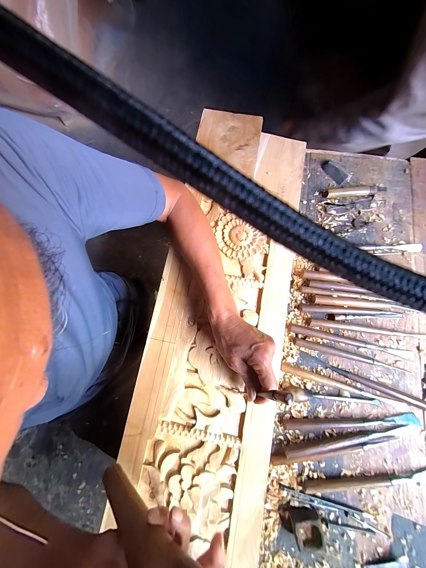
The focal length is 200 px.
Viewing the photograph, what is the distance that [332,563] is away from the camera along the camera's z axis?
13.40 inches

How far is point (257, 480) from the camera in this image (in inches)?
12.78

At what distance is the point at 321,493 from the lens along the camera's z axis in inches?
14.21

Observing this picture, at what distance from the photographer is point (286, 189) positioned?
1.414ft

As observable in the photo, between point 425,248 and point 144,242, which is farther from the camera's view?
point 144,242

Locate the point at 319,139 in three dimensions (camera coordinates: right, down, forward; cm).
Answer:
(36.7, -49.8, 67.4)

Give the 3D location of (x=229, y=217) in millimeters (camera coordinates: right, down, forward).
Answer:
(36, -143, 420)

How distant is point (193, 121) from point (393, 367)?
1.418 meters

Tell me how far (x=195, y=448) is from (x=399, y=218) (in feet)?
2.190

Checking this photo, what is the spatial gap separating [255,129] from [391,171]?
0.370 meters

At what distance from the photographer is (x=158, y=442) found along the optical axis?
0.340 meters

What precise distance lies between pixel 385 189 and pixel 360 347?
0.394 m

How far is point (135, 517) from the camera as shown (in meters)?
0.225

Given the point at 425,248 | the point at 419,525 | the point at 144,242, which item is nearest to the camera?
the point at 419,525

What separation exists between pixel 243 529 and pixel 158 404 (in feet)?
0.773

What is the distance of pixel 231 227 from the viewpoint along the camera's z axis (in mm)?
417

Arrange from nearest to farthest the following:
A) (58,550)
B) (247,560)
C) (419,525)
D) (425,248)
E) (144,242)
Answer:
(58,550), (247,560), (419,525), (425,248), (144,242)

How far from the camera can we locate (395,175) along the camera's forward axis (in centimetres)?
50.0

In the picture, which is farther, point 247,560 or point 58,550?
point 247,560

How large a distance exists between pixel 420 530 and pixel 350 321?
0.370 m

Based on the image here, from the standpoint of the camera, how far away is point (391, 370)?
0.401m

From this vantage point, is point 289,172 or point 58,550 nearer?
point 58,550

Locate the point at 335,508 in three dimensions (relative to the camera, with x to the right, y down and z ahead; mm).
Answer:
(222, 409, 355)
